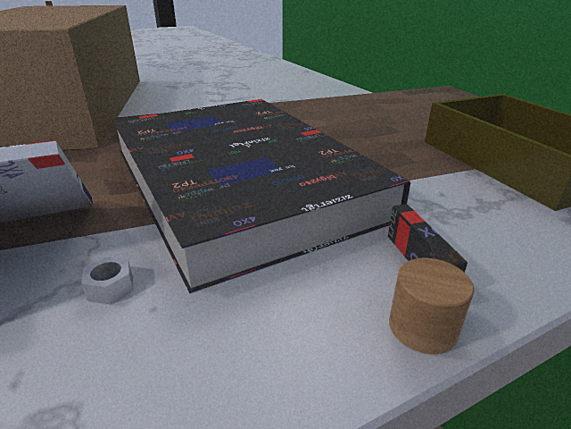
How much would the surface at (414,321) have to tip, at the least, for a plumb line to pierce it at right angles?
90 deg.
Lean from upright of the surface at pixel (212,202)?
90 deg.
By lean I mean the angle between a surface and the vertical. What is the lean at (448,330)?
0 deg.
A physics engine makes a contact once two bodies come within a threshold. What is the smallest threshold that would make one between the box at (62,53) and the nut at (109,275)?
0.17 metres.
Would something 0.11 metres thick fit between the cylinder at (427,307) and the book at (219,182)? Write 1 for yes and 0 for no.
0
